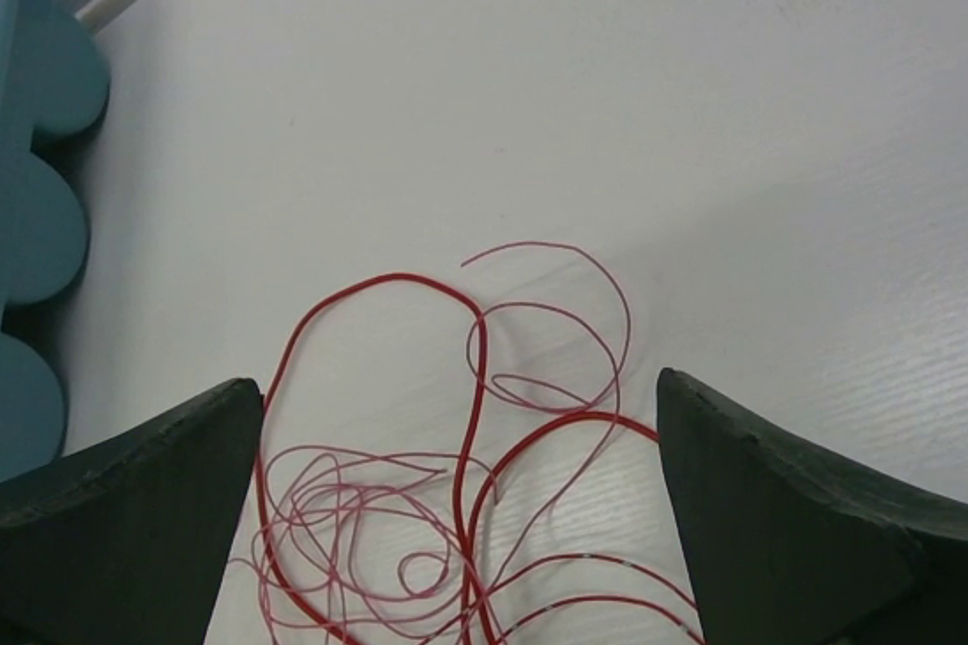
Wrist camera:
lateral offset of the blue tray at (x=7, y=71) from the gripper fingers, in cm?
For the blue tray at (x=7, y=71): 27.9 centimeters to the left.

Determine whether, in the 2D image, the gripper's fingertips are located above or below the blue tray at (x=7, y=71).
In the 2D image, the gripper's fingertips are below the blue tray at (x=7, y=71).

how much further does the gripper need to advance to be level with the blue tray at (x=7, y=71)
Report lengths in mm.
Approximately 295 millimeters.

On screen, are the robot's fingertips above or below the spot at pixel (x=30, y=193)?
The robot's fingertips appear below the spot at pixel (x=30, y=193) in the image.

